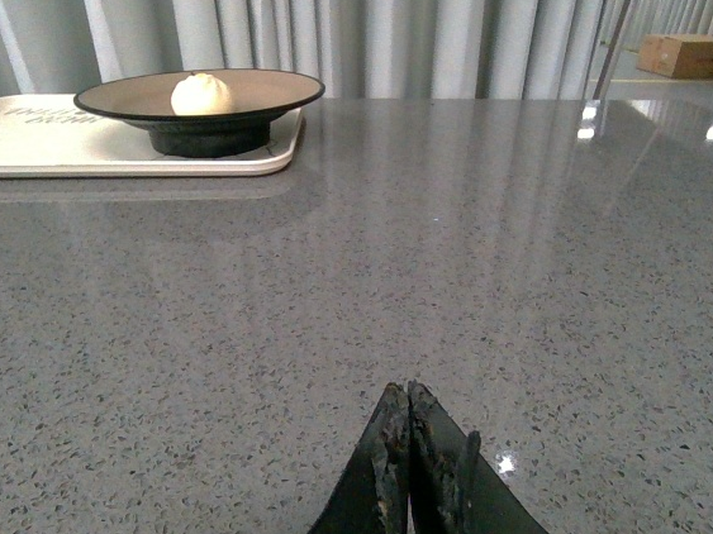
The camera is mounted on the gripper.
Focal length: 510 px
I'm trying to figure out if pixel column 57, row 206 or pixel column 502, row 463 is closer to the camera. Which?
Pixel column 502, row 463 is nearer.
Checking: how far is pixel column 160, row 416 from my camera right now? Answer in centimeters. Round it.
It's roughly 19 centimeters from the lens.
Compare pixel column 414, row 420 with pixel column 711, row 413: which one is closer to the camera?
Looks like pixel column 414, row 420.
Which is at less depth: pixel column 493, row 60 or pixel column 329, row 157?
Looks like pixel column 329, row 157.
